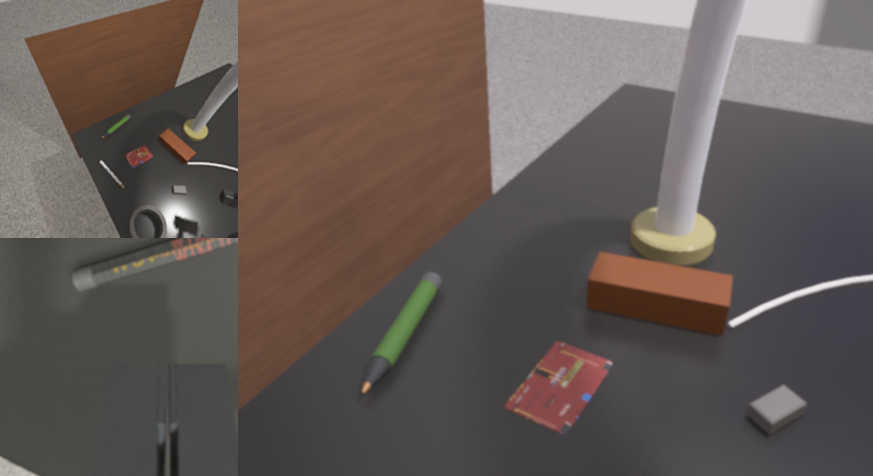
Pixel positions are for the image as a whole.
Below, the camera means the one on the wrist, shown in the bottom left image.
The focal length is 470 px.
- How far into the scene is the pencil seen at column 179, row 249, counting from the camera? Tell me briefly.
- Somewhere near 7.3 inches.
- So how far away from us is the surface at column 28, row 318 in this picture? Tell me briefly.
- The depth is 8.8 inches.
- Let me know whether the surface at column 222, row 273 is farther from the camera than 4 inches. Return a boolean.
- True
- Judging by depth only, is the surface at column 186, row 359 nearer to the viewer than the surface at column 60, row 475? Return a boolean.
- True
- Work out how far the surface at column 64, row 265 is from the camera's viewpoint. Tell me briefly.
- I'd estimate 8.0 inches.
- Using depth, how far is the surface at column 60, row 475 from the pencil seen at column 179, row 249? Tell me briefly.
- Close to 6.6 inches.
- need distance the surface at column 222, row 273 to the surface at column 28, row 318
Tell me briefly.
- ~3.6 inches
